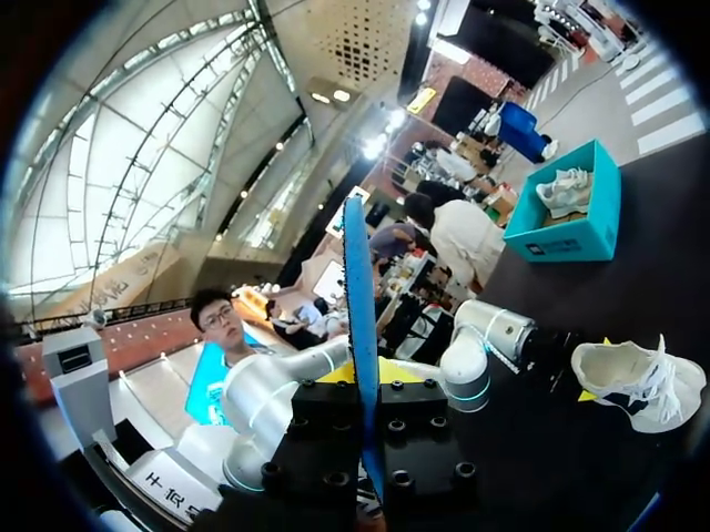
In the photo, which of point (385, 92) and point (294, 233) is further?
point (294, 233)

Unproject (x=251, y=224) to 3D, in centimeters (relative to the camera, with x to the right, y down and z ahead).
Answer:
(-338.6, -136.7, 592.8)

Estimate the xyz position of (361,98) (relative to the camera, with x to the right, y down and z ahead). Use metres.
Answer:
(-0.268, -4.903, 5.227)

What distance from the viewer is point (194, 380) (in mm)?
1182

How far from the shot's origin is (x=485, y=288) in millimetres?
889

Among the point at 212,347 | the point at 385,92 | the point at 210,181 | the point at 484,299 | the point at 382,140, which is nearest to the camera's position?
the point at 484,299

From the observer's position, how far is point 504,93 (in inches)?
170.67

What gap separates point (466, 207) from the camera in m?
1.270

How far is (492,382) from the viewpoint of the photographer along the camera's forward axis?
53.2 cm

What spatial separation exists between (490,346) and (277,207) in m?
7.196

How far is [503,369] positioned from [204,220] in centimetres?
577.9

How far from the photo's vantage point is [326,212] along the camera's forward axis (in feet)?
24.658

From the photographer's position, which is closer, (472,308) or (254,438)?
(254,438)

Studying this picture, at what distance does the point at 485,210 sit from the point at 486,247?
6.102 feet

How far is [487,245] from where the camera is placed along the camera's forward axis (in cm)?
114.6

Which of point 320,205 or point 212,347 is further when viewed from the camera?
point 320,205

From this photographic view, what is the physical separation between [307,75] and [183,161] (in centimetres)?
386.1

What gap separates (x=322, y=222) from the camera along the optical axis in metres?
7.558

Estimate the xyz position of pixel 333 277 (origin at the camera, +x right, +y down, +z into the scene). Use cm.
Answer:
(-119.3, 16.3, 743.1)

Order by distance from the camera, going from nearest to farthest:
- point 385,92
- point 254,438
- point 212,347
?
point 254,438
point 212,347
point 385,92

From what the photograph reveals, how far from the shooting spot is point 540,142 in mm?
2127

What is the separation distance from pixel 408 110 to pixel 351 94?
1.684 metres

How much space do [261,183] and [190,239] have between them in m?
2.434
